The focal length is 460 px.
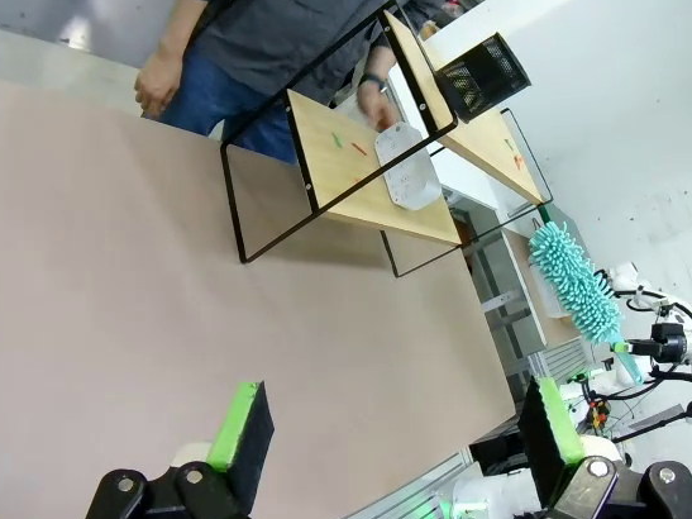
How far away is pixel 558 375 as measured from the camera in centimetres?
205.1

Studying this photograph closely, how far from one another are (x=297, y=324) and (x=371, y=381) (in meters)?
0.170

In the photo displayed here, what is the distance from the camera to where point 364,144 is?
0.737 m

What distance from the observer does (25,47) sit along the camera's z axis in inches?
49.01

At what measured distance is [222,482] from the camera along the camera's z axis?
90mm

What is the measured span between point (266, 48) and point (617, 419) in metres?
3.114

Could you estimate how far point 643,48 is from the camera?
7.094 feet

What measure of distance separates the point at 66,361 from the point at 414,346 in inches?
25.51

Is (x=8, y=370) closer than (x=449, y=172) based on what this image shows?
Yes

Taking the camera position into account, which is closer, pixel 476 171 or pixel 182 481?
pixel 182 481

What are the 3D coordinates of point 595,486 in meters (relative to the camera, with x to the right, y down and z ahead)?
(0.052, 0.049, 0.079)

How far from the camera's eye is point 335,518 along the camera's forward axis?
56.5cm

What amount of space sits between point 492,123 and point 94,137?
58.7 cm

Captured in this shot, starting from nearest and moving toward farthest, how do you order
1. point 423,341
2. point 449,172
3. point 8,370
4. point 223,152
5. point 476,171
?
point 8,370
point 223,152
point 423,341
point 449,172
point 476,171

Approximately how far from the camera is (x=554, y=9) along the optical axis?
1.815 meters

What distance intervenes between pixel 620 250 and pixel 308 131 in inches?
127.15

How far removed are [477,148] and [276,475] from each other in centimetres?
48.1

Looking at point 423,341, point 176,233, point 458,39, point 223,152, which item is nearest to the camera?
point 176,233

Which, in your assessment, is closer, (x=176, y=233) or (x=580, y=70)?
(x=176, y=233)

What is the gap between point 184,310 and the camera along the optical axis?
0.540 meters

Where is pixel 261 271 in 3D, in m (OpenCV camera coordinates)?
(-0.125, 0.018, 0.670)

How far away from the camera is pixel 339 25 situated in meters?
0.723

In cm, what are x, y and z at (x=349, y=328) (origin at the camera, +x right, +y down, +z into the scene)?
(0.6, 11.6, 76.8)
